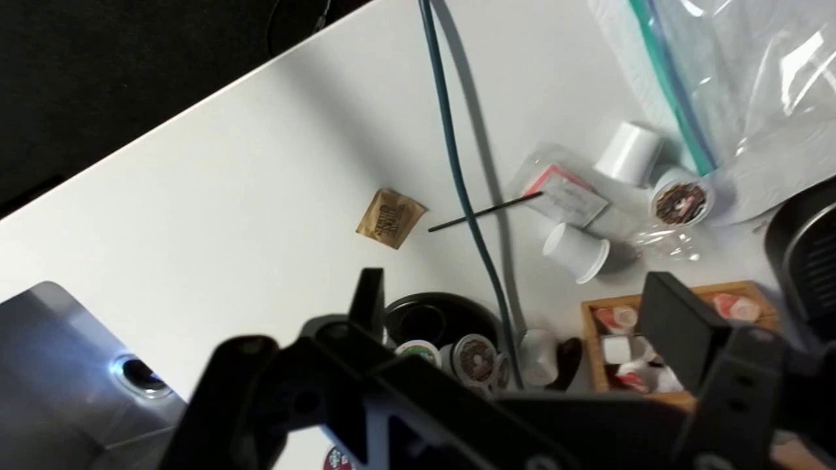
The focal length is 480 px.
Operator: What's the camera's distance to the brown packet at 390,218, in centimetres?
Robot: It's roughly 48.2 cm from the lens.
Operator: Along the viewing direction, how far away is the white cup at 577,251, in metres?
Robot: About 0.436 m.
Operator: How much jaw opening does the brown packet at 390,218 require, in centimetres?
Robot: Somewhere near 4.9 cm.
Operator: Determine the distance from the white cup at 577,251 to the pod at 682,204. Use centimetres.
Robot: Somewhere around 9.3 cm.
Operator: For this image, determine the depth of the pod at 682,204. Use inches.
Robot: About 15.8 in.
